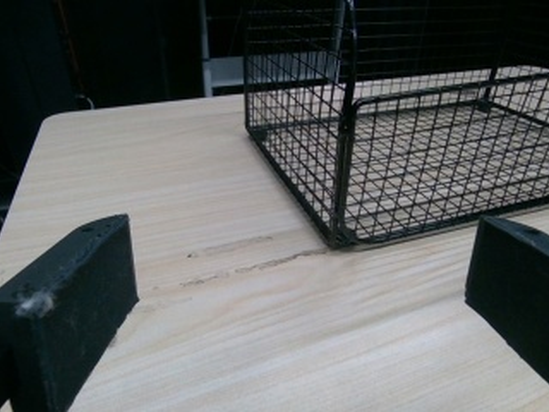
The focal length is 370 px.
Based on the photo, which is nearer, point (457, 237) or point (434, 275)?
point (434, 275)

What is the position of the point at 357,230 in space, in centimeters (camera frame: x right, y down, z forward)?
(5.5, 1.7, 25.0)

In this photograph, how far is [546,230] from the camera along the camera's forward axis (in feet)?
0.855

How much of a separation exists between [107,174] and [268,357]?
22.3 centimetres

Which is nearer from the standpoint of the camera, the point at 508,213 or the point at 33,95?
the point at 508,213

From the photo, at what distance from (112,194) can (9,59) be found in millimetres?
1306

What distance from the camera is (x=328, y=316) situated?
0.193 metres

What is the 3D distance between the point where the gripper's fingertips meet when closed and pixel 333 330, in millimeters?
93

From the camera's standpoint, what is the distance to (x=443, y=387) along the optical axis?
16.2 centimetres

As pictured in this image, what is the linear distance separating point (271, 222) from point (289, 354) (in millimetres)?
105

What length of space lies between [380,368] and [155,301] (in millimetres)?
118

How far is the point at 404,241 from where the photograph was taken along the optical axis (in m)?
0.247

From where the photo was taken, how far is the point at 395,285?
0.212 m

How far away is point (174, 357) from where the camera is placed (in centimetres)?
17.1

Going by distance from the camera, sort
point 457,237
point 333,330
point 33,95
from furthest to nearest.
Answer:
point 33,95 → point 457,237 → point 333,330

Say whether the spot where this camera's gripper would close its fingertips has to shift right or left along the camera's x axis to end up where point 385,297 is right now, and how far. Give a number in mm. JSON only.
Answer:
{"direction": "right", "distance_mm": 53}

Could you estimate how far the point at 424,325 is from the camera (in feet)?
0.623

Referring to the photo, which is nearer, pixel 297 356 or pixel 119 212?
pixel 297 356

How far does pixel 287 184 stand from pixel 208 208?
6.6cm

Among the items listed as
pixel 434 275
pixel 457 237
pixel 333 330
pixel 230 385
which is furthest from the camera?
pixel 457 237

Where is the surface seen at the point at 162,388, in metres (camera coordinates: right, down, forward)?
(-0.048, 0.079, 0.158)

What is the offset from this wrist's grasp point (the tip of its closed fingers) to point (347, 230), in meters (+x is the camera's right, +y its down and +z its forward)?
(0.035, 0.007, 0.107)

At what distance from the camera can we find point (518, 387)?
0.535ft

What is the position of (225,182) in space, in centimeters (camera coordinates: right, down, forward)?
(-4.0, -1.9, 30.6)

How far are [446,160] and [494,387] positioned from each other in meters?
0.229

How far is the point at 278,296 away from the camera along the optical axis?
205 mm

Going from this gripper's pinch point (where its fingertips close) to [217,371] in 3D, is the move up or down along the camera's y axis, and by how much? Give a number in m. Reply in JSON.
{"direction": "down", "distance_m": 0.067}
